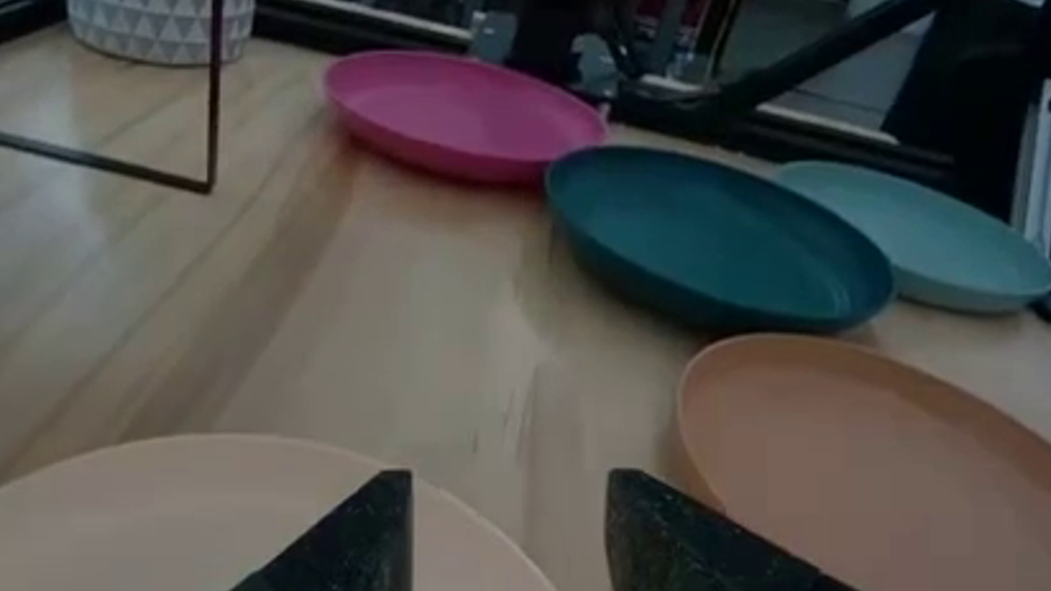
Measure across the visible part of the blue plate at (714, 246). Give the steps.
Actual size ≈ 18.7 cm
Edges: (547, 191), (884, 304)
Size in the image = √((884 - 547)² + (304 - 191)²) = 355 px
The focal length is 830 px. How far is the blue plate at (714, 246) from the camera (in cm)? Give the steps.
Distance from the camera = focal length × actual size / size in the image = 830 × 18.7 / 355 = 43.7 cm
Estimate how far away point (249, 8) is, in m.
0.618
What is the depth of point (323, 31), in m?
0.682
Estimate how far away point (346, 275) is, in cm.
38.7
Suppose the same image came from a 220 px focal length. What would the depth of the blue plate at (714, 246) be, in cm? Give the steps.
Distance from the camera = focal length × actual size / size in the image = 220 × 18.7 / 355 = 11.6 cm
